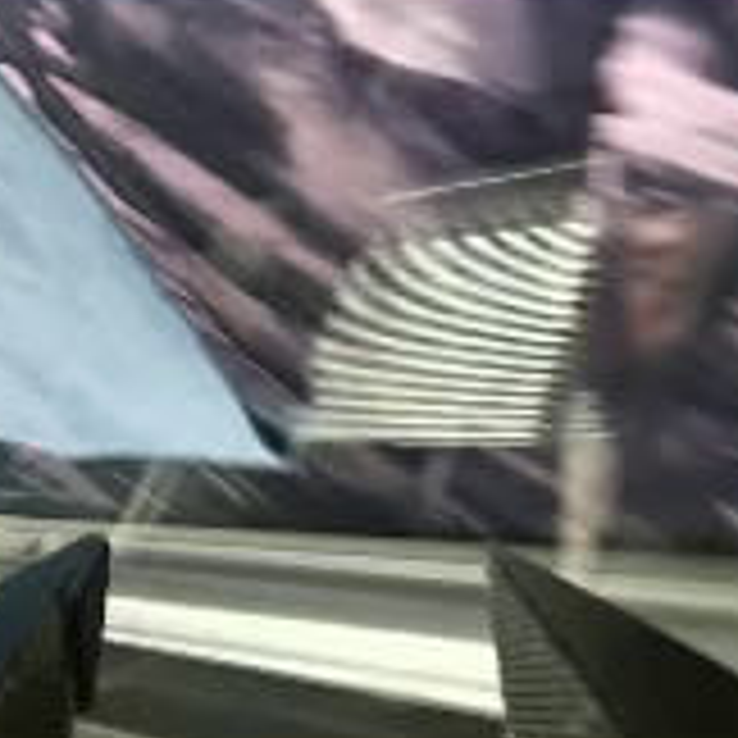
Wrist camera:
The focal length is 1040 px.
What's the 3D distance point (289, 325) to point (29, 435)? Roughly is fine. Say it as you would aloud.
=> One hundred twenty-seven millimetres.
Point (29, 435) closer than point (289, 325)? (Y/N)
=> N.
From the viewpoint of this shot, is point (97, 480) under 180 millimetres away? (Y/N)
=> N.
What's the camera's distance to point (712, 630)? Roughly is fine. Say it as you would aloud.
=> Two hundred sixty-four millimetres.
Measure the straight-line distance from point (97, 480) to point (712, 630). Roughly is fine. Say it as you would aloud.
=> One hundred eighty-two millimetres.
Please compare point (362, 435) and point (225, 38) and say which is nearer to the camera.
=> Point (225, 38).
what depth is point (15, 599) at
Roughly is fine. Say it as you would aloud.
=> Ninety-seven millimetres.
